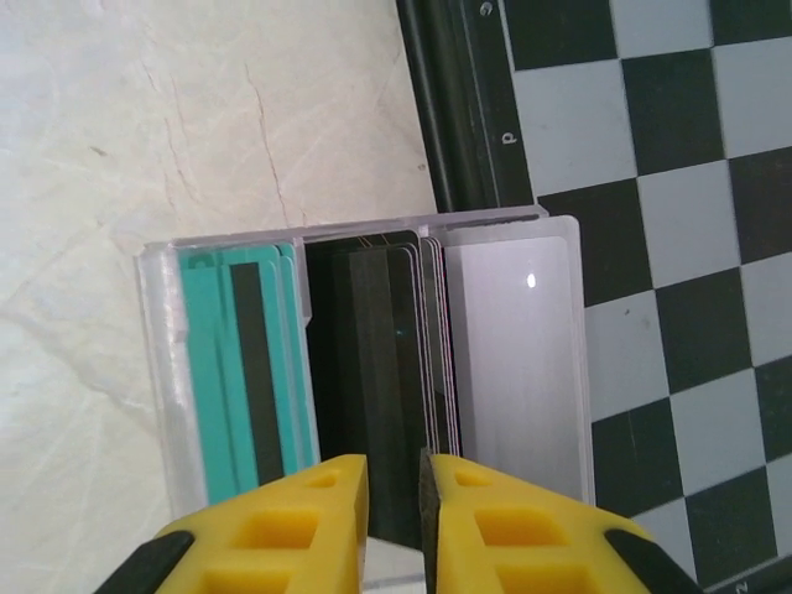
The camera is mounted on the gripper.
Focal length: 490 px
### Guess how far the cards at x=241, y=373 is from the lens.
0.137 metres

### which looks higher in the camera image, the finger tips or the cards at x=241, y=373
the cards at x=241, y=373

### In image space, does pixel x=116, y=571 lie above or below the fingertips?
below

